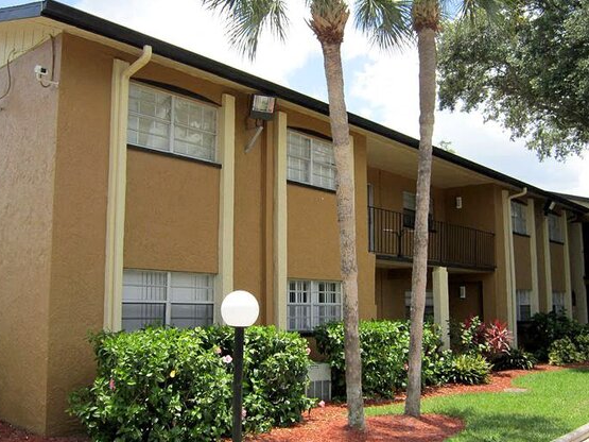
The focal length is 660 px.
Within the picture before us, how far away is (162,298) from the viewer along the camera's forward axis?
10.1m

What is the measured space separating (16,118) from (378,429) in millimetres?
6952

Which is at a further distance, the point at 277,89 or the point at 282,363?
the point at 277,89

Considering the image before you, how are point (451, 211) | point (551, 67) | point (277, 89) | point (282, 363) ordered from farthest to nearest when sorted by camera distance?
point (451, 211) > point (551, 67) > point (277, 89) > point (282, 363)

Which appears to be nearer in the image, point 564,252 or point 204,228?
point 204,228

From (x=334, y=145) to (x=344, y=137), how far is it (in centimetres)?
17

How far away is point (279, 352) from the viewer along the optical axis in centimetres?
959

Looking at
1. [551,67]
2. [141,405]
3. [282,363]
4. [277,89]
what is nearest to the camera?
[141,405]

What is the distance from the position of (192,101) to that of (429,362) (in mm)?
7217

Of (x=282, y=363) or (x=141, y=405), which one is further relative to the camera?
(x=282, y=363)

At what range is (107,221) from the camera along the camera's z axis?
9.30 m

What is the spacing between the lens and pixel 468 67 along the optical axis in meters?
19.6

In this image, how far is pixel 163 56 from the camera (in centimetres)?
976

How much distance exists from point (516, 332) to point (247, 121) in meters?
12.1

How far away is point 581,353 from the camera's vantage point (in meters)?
18.8

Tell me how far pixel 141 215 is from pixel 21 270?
1.82m

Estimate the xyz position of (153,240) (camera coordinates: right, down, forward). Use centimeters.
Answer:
(-213, 30, 988)

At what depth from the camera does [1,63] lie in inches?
411

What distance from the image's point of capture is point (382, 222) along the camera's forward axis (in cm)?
1715

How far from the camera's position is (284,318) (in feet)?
38.8

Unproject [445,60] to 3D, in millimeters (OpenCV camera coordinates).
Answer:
(4522, -4824, 19661)

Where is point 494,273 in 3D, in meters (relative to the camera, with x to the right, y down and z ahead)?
(6.00, 1.58, 19.70)

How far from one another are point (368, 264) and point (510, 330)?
737 cm
